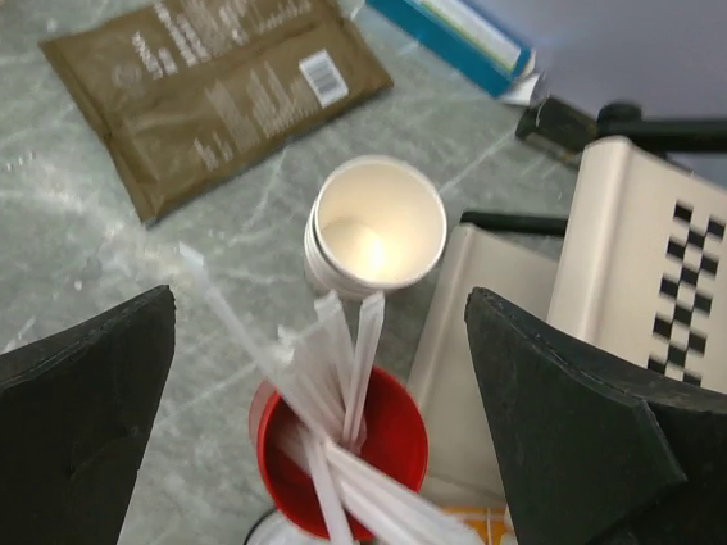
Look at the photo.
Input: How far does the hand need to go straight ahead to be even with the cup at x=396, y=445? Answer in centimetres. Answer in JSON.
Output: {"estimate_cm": 2.8}
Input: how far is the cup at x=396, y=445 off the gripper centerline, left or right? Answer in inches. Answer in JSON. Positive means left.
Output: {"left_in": -1.7}
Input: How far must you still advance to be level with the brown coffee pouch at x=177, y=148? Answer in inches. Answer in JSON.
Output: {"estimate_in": 10.7}
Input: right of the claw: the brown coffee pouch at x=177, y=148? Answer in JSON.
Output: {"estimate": false}
